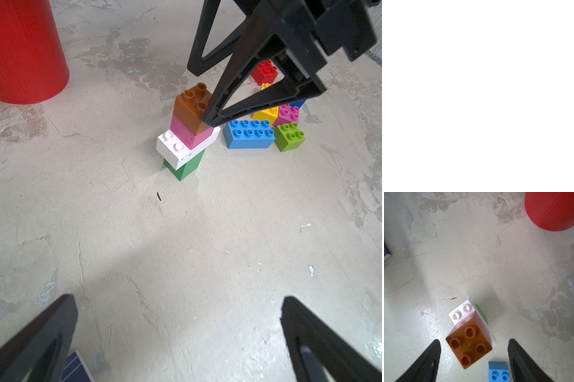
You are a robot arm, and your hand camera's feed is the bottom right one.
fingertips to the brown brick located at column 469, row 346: 5 mm.
